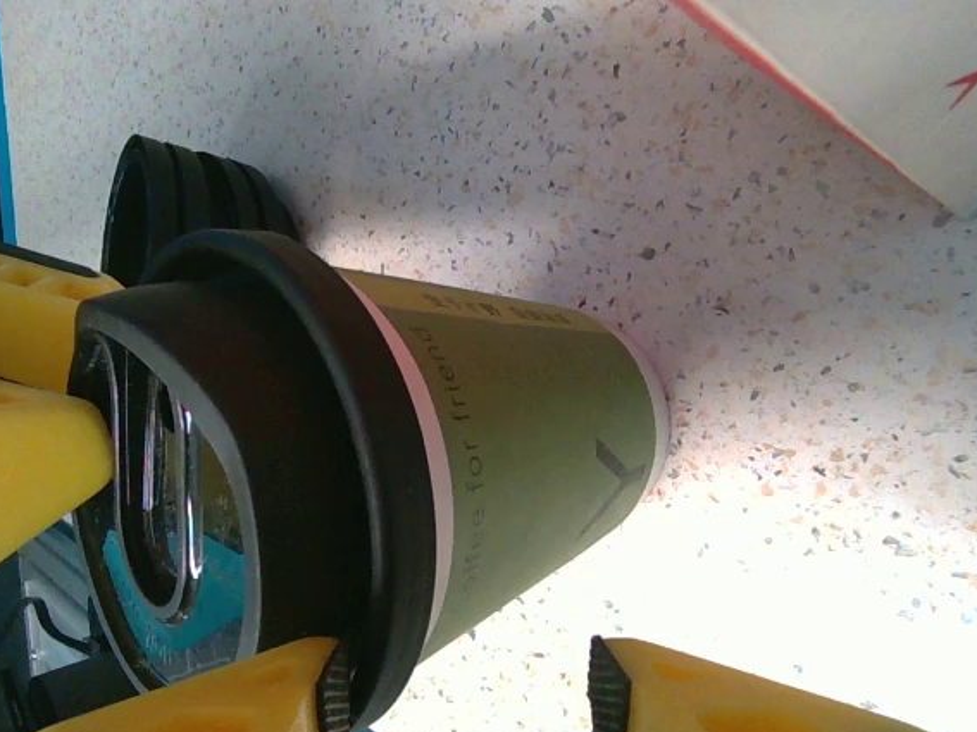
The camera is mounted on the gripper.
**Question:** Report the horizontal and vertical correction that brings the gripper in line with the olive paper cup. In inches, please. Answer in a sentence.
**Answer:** 0.3 in left and 1.0 in up should do it.

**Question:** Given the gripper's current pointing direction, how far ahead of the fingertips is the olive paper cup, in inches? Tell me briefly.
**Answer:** Approximately 0.7 in.

